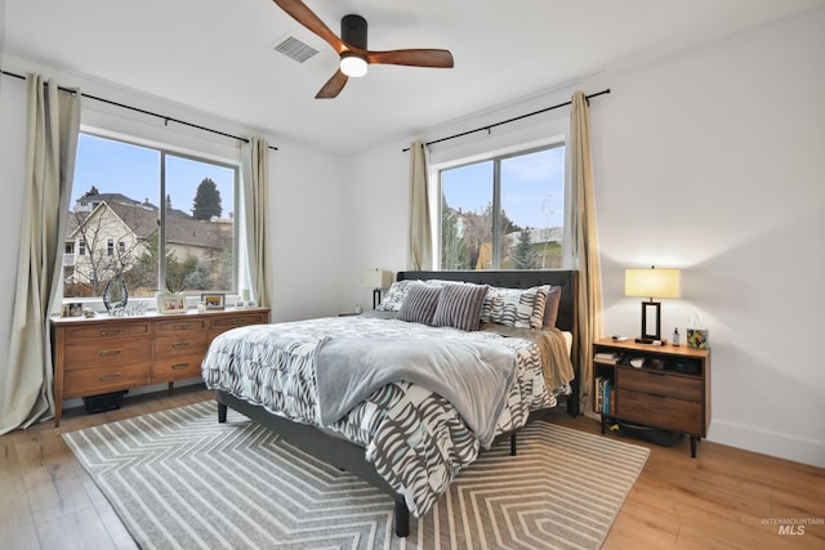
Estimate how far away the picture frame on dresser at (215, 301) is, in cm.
407.0
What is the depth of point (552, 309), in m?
3.31
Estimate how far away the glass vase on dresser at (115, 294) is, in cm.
361.8
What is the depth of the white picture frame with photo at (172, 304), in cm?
377.7
